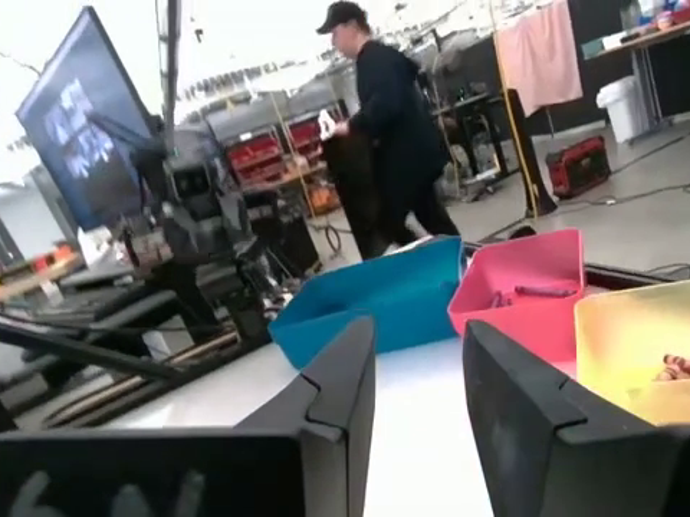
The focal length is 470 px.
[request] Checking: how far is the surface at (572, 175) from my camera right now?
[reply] Maybe 3.398 meters.
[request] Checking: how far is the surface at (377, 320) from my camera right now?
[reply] Maybe 0.560 meters.
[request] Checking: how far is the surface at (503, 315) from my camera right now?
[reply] Maybe 0.431 meters.
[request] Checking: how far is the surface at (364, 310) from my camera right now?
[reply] Maybe 0.563 meters.
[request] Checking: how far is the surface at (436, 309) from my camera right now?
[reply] Maybe 0.540 meters.
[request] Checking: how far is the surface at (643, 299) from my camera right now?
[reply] Maybe 0.368 meters.
